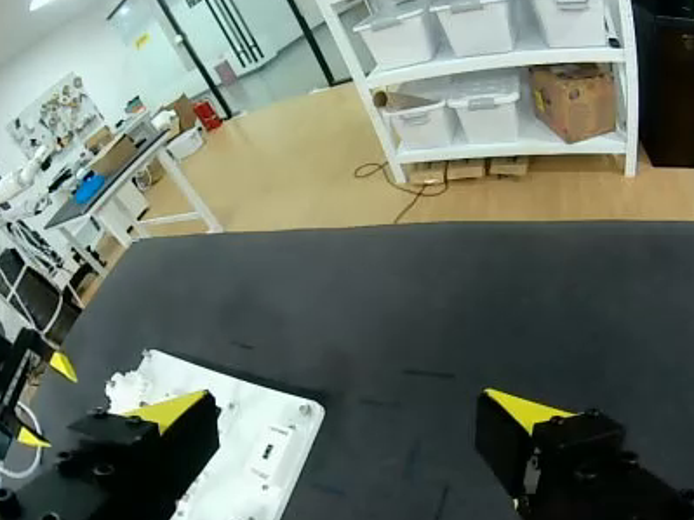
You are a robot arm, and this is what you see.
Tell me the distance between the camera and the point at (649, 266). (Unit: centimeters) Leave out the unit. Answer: 24.5
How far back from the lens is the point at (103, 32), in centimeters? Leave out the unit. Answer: 288.2
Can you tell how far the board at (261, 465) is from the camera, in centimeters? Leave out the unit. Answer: 25.5
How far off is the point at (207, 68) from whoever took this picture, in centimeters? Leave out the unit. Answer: 333.5
